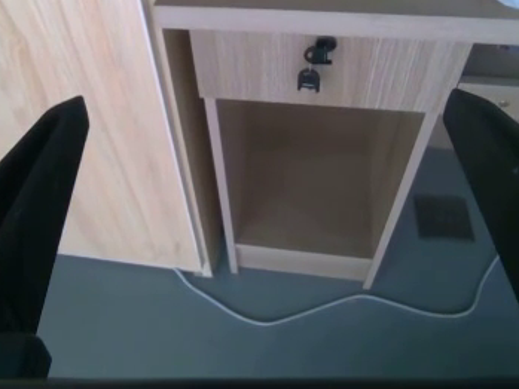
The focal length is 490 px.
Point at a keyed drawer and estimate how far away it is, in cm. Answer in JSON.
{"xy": [388, 74], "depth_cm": 52.9}
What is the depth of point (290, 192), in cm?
97.9
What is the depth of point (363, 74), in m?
0.533
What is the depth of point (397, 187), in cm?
71.0
